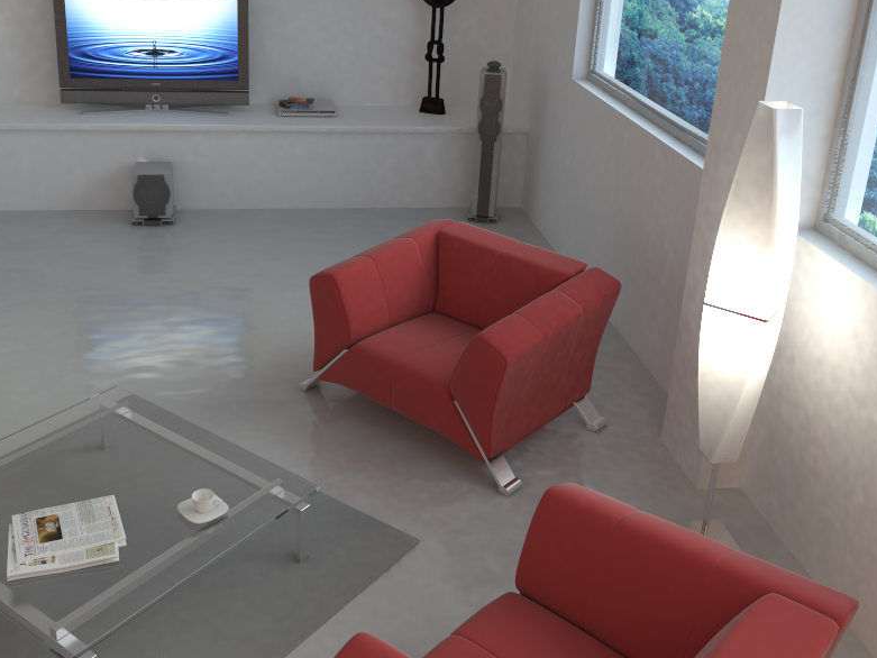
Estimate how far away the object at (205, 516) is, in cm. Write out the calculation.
Edge pixels: (183, 517), (222, 500)
True size: about 15.2 cm
Size in the image = sqrt((222 - 183)^2 + (517 - 500)^2) = 43 px
Focal length: about 1000 px
Distance = focal length * true size / size in the image = 1000 * 15.2 / 43 = 353.5 cm
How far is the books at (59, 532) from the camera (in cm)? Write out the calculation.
Edge pixels: (8, 549), (123, 526)
True size: about 39.5 cm
Size in the image = sqrt((123 - 8)^2 + (549 - 526)^2) = 117 px
Distance = focal length * true size / size in the image = 1000 * 39.5 / 117 = 337.6 cm
